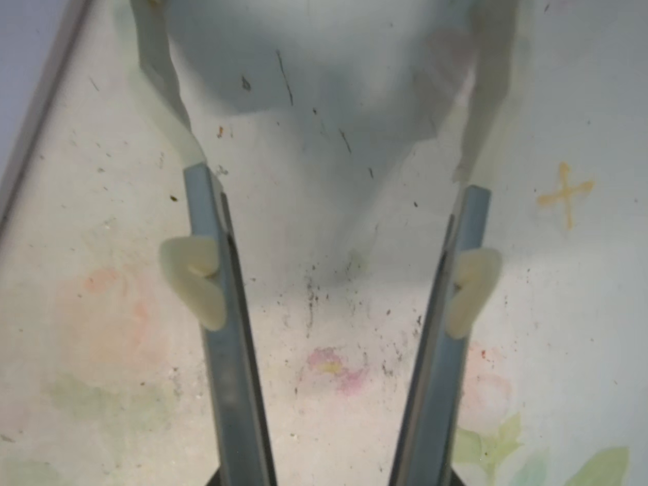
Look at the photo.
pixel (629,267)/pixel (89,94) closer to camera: pixel (89,94)
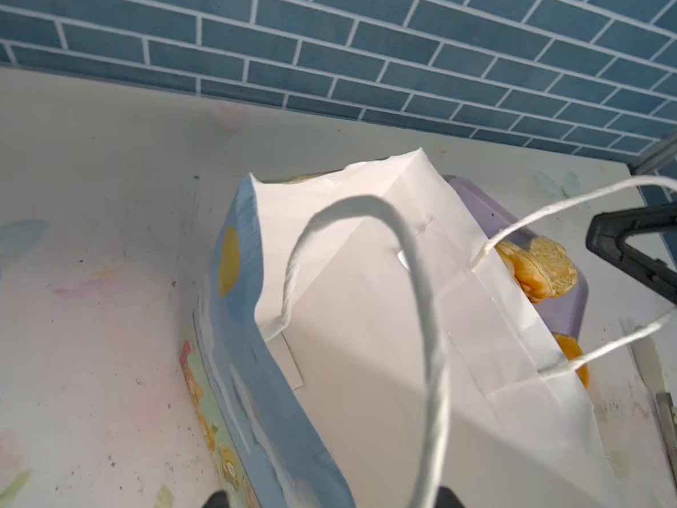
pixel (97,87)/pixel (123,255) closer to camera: pixel (123,255)
